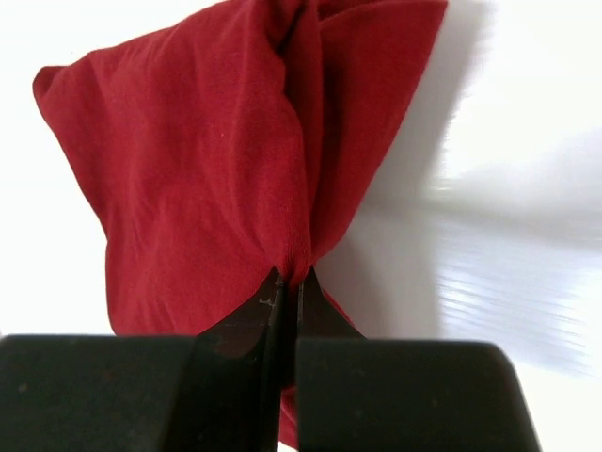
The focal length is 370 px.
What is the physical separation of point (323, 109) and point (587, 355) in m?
0.144

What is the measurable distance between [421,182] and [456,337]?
7.7cm

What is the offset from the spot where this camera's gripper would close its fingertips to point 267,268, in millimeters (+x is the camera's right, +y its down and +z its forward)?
(-12, 0, 8)

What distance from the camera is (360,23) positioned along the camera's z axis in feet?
0.437

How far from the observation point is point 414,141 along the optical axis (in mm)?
159

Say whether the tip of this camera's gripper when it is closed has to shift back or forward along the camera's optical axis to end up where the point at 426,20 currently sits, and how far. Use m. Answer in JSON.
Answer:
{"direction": "back", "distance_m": 0.019}

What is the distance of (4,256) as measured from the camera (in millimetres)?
502

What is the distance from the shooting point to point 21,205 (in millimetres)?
415

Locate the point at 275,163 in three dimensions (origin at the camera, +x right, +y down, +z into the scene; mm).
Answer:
(-12, -21, 130)

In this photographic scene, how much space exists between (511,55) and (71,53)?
0.299m

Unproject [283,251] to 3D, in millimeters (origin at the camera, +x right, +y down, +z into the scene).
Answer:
(-9, 10, 127)

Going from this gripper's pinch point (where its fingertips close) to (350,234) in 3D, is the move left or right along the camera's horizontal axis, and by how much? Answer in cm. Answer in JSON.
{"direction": "right", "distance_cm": 2.7}

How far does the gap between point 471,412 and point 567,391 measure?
6.61 inches

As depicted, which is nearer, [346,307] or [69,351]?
[69,351]

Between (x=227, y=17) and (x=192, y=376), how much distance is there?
155mm

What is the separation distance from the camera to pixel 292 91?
0.135 metres

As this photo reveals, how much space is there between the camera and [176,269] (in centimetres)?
19.9

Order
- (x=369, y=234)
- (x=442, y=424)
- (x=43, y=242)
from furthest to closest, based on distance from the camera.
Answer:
(x=43, y=242), (x=369, y=234), (x=442, y=424)

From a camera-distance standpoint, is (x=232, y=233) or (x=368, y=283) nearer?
(x=232, y=233)

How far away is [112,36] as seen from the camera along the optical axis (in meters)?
0.244

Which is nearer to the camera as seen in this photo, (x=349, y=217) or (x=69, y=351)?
(x=69, y=351)

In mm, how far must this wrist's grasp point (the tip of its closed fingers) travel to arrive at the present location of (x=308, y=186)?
36

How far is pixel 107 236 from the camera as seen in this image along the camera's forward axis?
0.252 meters

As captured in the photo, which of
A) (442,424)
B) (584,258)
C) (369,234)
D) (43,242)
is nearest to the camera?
(442,424)

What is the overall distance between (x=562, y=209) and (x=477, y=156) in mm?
36

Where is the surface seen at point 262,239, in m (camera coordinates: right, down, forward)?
(-0.017, 0.006, 0.138)

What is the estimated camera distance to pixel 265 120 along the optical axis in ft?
0.429
